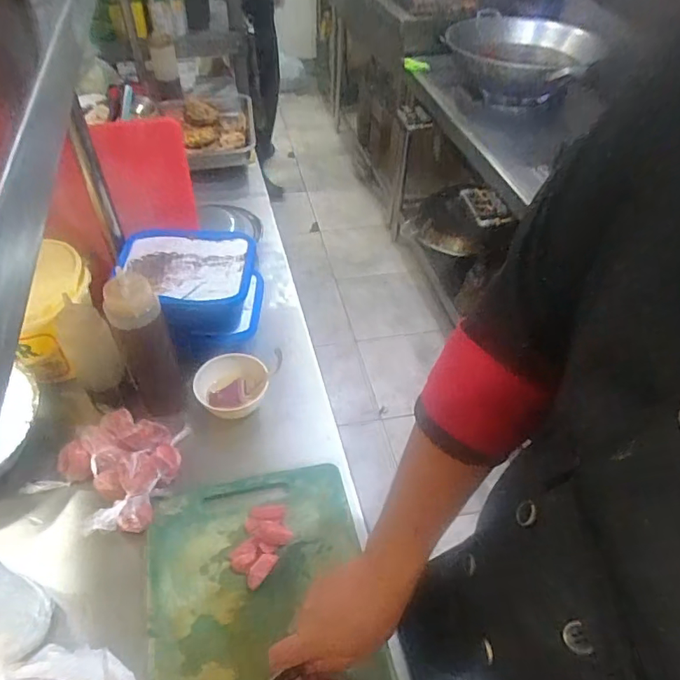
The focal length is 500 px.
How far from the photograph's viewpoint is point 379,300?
220.2 cm

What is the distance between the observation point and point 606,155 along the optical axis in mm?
1515

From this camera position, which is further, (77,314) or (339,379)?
(339,379)

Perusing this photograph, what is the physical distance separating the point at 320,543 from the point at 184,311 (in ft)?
1.21

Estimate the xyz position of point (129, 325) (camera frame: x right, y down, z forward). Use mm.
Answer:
(-260, -14, 600)

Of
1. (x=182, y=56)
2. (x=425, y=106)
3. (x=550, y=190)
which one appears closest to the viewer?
(x=550, y=190)

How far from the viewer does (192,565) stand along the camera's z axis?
0.56 metres

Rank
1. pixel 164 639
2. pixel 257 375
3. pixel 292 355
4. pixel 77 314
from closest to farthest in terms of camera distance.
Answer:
pixel 164 639 < pixel 77 314 < pixel 257 375 < pixel 292 355

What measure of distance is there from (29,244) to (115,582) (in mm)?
411

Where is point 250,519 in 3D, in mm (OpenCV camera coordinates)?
(-116, 229, 603)

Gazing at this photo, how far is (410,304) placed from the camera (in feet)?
7.19

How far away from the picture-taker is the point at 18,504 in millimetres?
617

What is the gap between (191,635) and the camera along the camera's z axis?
509 mm

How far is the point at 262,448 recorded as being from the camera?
0.70 m

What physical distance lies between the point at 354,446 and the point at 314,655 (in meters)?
1.30

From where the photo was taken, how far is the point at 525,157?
4.820 feet

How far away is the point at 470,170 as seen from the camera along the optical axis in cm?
242.3

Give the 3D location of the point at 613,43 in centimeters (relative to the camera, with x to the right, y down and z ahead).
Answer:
(70.3, -75.6, 145.0)

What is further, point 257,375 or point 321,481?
point 257,375

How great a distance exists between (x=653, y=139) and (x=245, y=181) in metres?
1.13

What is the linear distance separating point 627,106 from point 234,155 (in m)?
1.07

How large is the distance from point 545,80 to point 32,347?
1.53 meters
